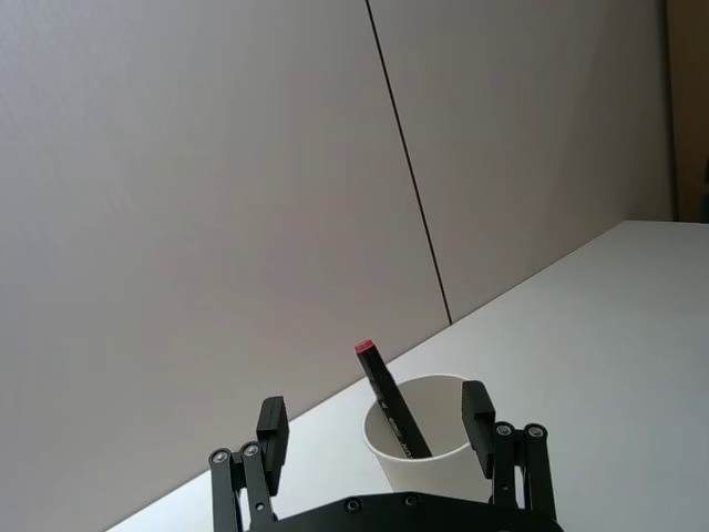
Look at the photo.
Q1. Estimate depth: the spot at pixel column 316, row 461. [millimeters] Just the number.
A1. 436

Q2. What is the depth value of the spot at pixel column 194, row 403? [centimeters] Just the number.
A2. 46.2

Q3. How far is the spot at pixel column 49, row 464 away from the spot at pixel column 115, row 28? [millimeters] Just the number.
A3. 405

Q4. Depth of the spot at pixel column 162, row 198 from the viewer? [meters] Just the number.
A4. 0.426

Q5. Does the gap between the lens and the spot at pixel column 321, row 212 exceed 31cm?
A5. yes

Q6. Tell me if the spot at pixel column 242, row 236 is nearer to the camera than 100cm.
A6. yes

